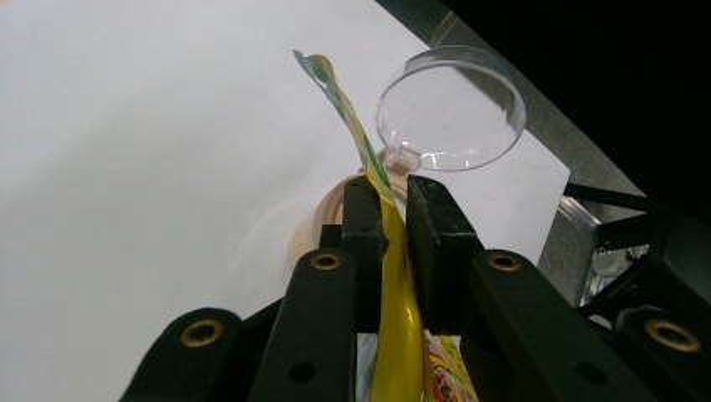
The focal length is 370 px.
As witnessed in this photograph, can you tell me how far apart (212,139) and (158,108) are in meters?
0.05

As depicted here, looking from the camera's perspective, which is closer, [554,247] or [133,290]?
[133,290]

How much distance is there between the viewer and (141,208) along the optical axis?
10.42 inches

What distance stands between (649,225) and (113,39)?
1598 millimetres

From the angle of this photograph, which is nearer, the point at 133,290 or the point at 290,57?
the point at 133,290

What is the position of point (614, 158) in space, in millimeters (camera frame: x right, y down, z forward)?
(953, -159, 1328)

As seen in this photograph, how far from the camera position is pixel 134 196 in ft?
0.87

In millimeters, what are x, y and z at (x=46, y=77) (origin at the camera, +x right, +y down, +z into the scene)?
(-227, -91, 265)

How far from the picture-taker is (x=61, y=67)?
0.888 ft

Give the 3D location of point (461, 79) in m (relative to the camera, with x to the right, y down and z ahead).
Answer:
(0.053, -0.061, 0.182)

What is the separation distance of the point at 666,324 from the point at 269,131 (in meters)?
0.30

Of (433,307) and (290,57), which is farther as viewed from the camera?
(290,57)

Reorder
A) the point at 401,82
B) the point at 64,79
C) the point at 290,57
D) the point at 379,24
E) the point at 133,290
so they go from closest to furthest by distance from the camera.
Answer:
the point at 401,82 < the point at 133,290 < the point at 64,79 < the point at 290,57 < the point at 379,24

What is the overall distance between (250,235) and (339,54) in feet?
0.68

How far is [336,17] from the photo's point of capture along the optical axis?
38.2cm

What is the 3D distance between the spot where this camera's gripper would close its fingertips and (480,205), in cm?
29.6

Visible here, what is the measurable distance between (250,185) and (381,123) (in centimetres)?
14.1

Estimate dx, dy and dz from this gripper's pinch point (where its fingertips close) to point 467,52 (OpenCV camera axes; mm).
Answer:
(44, -73, 62)

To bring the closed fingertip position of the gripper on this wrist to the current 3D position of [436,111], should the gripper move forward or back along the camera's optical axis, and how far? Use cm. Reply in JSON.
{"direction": "forward", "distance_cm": 9.3}

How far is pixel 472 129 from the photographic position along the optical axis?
207 mm

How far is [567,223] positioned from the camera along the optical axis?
1453mm

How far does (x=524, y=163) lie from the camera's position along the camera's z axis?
42.3cm

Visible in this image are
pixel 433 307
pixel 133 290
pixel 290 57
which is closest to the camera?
pixel 433 307

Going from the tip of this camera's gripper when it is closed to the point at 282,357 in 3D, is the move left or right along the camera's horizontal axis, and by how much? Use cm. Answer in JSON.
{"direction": "left", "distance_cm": 2.0}

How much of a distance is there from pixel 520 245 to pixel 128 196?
14.43 inches

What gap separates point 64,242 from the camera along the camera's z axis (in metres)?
0.24

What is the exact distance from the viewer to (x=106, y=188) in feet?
0.85
